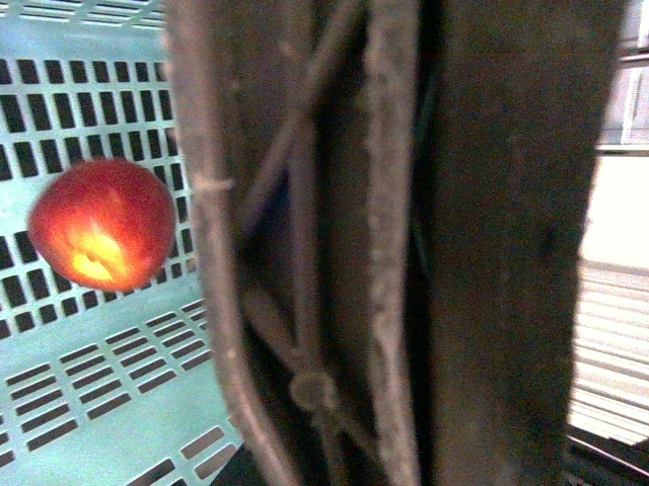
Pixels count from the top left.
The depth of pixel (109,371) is ten inches.
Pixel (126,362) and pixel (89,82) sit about seven inches from each other.
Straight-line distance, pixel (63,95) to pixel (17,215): three inches.
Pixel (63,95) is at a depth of ten inches.
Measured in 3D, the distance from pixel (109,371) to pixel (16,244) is four inches.
